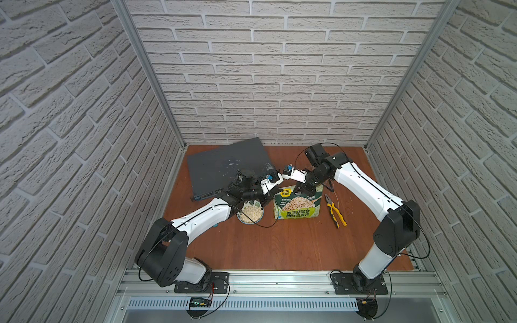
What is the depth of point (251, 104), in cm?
104.5
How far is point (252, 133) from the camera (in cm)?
120.4
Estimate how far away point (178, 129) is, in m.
1.164
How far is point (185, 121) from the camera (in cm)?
113.9
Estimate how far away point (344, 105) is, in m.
1.058
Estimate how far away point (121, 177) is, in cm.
73.9
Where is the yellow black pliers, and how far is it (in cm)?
(331, 206), 95.4 cm
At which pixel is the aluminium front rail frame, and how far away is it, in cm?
(301, 286), 77.1 cm
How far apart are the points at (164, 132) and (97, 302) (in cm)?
76.0
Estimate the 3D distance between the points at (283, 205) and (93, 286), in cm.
70.1
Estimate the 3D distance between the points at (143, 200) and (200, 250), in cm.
34.4
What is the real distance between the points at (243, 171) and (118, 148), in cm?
48.0
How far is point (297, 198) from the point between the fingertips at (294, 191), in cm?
4.5
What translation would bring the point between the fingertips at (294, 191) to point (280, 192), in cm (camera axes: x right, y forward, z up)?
-6.3, -1.6, -0.1
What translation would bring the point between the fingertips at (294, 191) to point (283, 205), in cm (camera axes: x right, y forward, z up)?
-4.7, 1.5, -6.2
